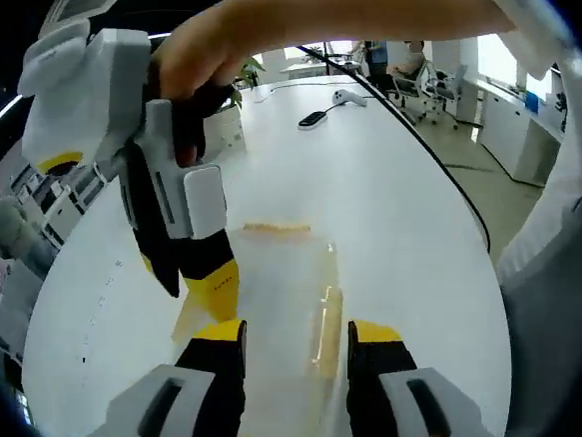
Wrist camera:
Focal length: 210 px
- How much farther from the viewer is the pale handset seen at (348, 98) than the spot at pixel (215, 328)? Roughly is fine. Use a full sentence.
- The depth of the pale handset seen at (348, 98) minus the depth of the spot at pixel (215, 328) comes out to 55 cm.
- does the spot at pixel (423, 380) exceed 10 cm in distance from the camera
(Y/N)
- N
- the container seen at (282, 316) further from lens than the spot at pixel (372, 364)
(Y/N)
- Y
- For this image, determine the depth of the spot at pixel (438, 114). Roughly is fine. Use a full sentence.
- The range from the camera to the spot at pixel (438, 114) is 251 cm.
- Please determine how far apart the spot at pixel (372, 364) and the pale handset seen at (348, 98) are. Roughly is fine. Use a full sentence.
- As the crow flies, the spot at pixel (372, 364) to the pale handset seen at (348, 98) is 77 cm.
- What's the range from the camera to the spot at pixel (147, 143)? Roughly is fine. Use a full sentence.
- The distance between the camera and the spot at pixel (147, 143) comes out to 7 cm.
- Which has the larger depth value, the spot at pixel (387, 320) or the spot at pixel (356, 281)? Use a full sentence.
- Of the two, the spot at pixel (387, 320) and the spot at pixel (356, 281), the farther is the spot at pixel (356, 281).
